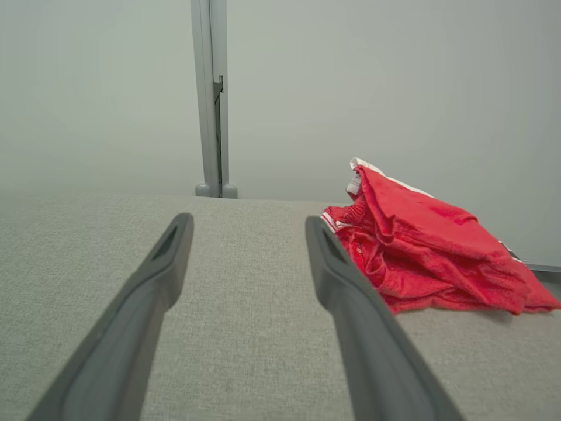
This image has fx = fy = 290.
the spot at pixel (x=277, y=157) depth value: 70.4 cm
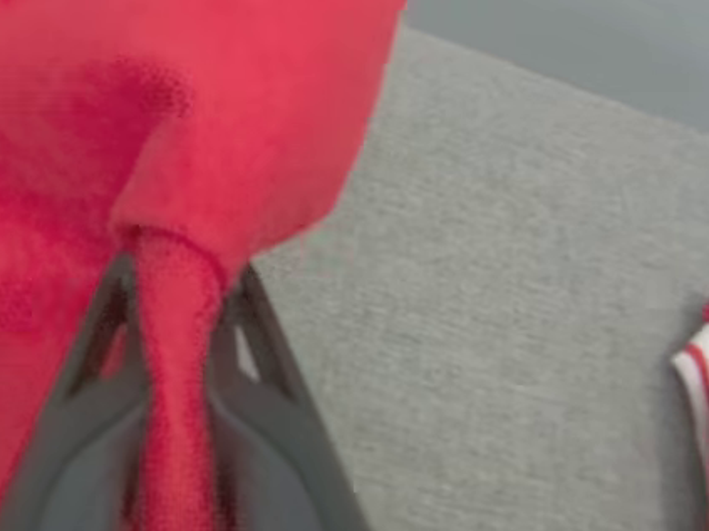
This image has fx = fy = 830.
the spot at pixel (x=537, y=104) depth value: 27.5 cm
